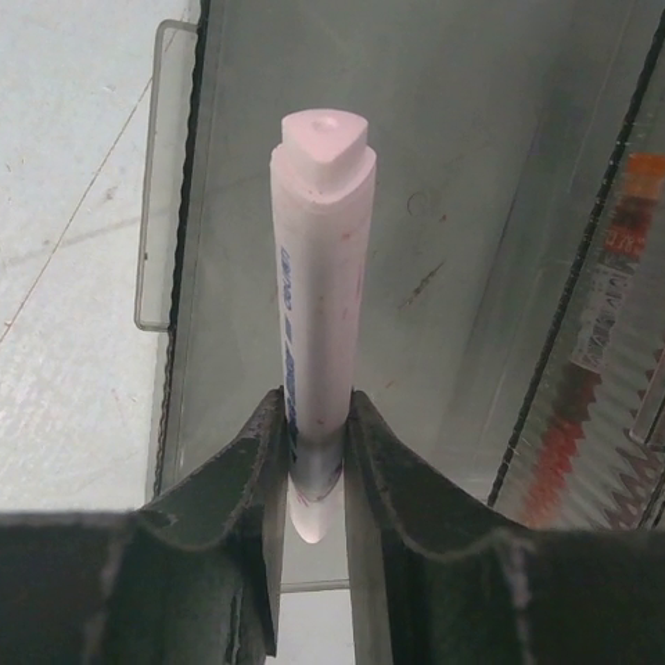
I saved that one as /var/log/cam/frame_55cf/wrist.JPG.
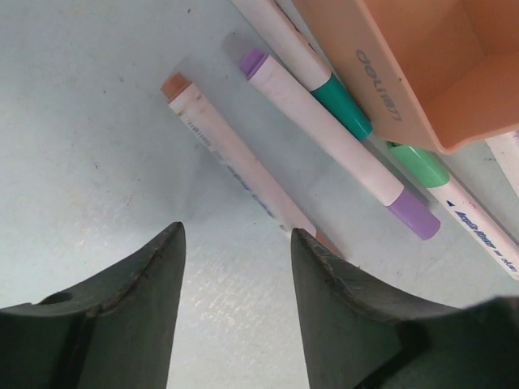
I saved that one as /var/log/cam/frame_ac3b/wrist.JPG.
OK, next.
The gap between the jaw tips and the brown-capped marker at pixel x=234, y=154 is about 3.5 cm.
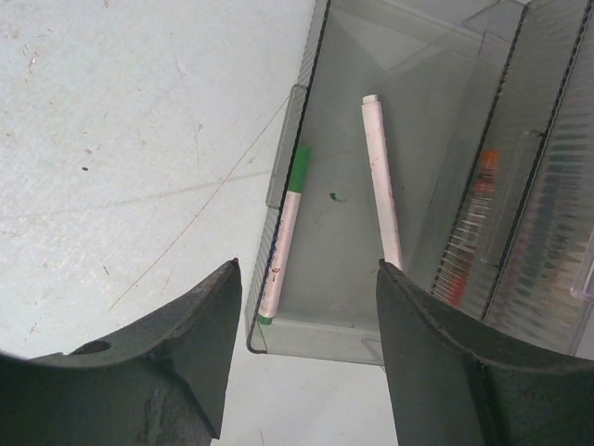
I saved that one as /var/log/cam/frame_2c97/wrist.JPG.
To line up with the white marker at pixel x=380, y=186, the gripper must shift right.
